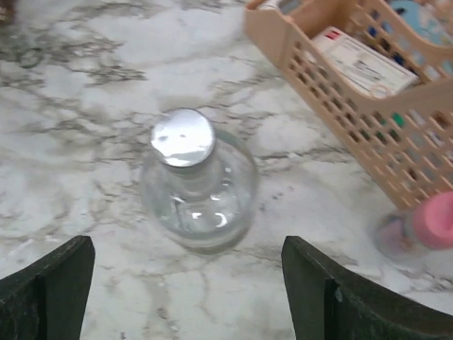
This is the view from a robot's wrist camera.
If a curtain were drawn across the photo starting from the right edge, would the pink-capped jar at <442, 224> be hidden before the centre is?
yes
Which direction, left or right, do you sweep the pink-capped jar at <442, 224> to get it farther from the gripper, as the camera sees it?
right
